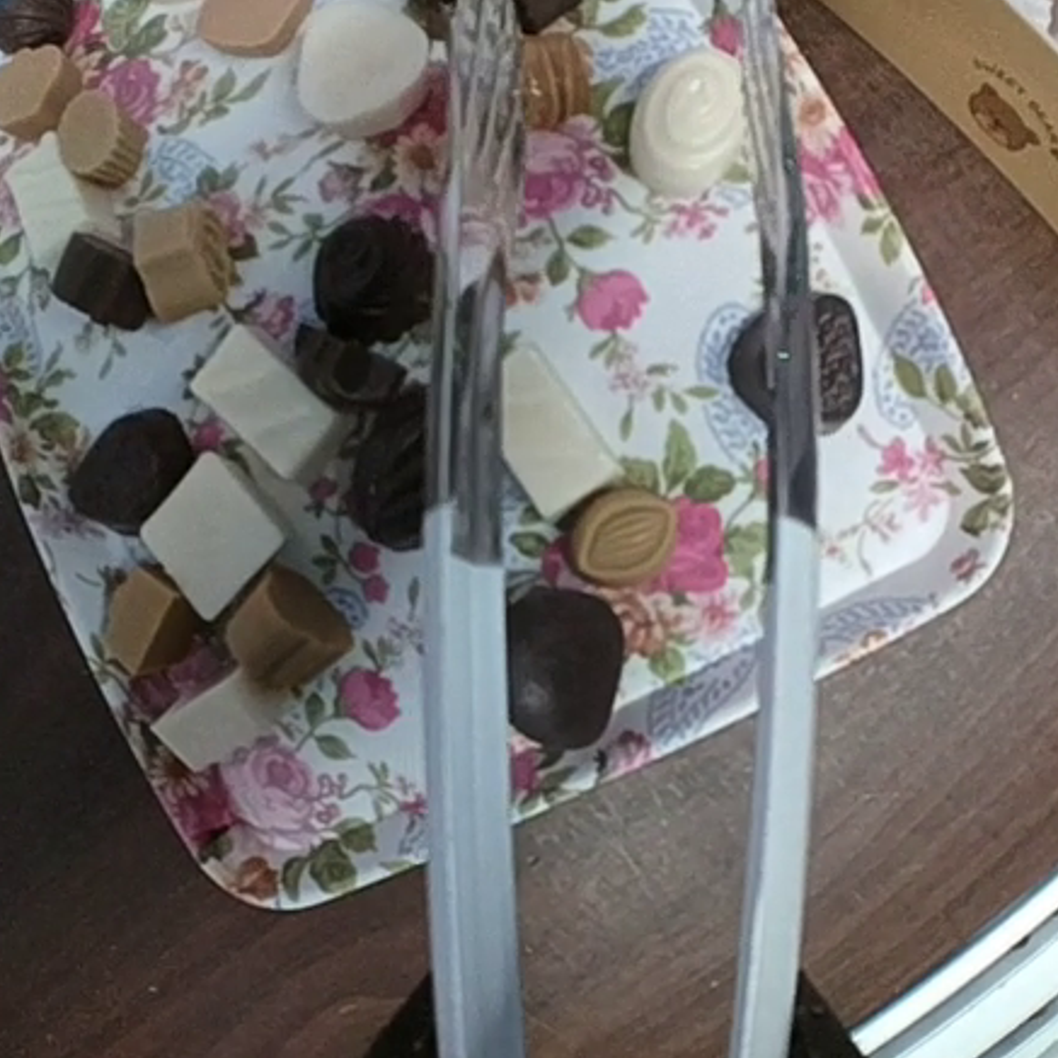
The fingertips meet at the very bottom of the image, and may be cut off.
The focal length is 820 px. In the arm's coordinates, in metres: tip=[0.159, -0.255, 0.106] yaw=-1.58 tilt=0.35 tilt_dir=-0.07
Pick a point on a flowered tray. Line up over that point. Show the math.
Flowered tray: pixel (635, 289)
Spot straight below the gripper: (603, 778)
Gap right in the image ~ 0.006 m
Gap up in the image ~ 0.114 m
Image right, in the arm's axes = (cos(yaw), sin(yaw)) = (cos(-1.58), sin(-1.58)) = (-0.009, -1.000)
Image up, in the arm's axes = (-sin(yaw), cos(yaw)) = (1.000, -0.009)
Move = gap right * image right + gap up * image up = 0.006 * (-0.009, -1.000) + 0.114 * (1.000, -0.009) = (0.114, -0.007) m
Target = tip + move = (0.159, -0.255) + (0.114, -0.007) = (0.273, -0.262) m
Length of the move = sqrt(0.114**2 + (-0.007)**2) = 0.114 m
Lined up to begin with (within 0.02 m)? 0.114 >= 0.02, so no
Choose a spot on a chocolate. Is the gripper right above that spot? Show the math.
Chocolate: pixel (139, 458)
Spot straight below the gripper: (603, 778)
Gap right in the image ~ -0.106 m
Gap up in the image ~ 0.076 m
Image right, in the arm's axes = (cos(yaw), sin(yaw)) = (cos(-1.58), sin(-1.58)) = (-0.009, -1.000)
Image up, in the arm's axes = (-sin(yaw), cos(yaw)) = (1.000, -0.009)
Move = gap right * image right + gap up * image up = -0.106 * (-0.009, -1.000) + 0.076 * (1.000, -0.009) = (0.077, 0.105) m
Target = tip + move = (0.159, -0.255) + (0.077, 0.105) = (0.236, -0.150) m
Length of the move = sqrt(0.077**2 + 0.105**2) = 0.130 m
Lined up (within 0.02 m)? 0.130 >= 0.02, so no
